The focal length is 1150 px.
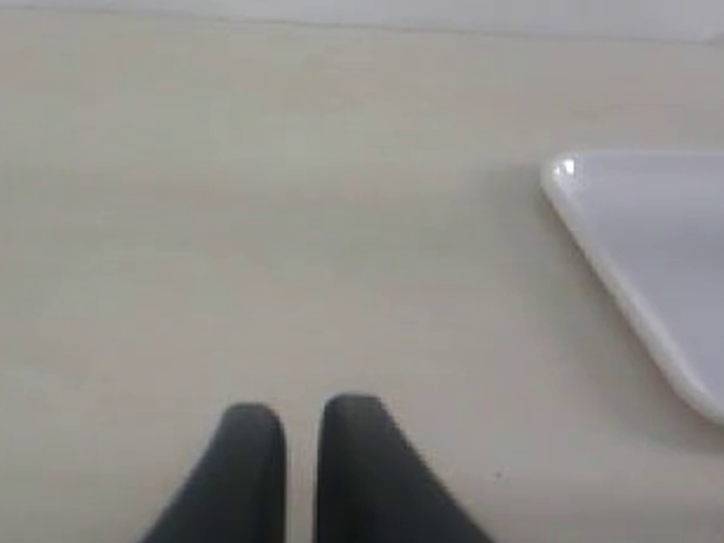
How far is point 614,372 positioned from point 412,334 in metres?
0.075

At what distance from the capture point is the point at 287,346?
0.425m

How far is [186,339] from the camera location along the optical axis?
0.421m

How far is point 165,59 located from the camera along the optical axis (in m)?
0.619

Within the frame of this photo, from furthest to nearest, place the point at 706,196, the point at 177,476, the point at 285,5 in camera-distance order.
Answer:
the point at 285,5, the point at 706,196, the point at 177,476

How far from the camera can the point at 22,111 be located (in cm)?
55.2

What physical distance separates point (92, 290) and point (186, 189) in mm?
87

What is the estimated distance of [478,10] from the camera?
2.278ft

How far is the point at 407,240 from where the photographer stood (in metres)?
0.494

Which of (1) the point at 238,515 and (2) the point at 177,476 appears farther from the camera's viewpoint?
(2) the point at 177,476

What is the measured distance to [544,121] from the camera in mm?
608

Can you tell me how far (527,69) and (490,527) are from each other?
0.363 meters

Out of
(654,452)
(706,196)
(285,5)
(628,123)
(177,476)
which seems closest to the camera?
(177,476)

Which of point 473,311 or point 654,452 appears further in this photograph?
point 473,311

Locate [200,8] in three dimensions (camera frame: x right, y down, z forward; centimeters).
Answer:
(-9.5, -15.5, 67.2)

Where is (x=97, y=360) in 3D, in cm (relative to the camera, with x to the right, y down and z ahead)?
(-9.3, 3.1, 40.5)

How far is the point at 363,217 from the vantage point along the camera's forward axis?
50.7 cm

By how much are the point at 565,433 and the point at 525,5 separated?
365 mm

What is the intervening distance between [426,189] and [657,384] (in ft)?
0.495

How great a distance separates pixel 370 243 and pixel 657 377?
0.128m

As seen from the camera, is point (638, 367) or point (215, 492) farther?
point (638, 367)

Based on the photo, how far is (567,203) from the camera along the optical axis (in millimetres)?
519

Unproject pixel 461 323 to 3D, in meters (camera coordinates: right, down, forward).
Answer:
(0.039, 0.020, 0.451)
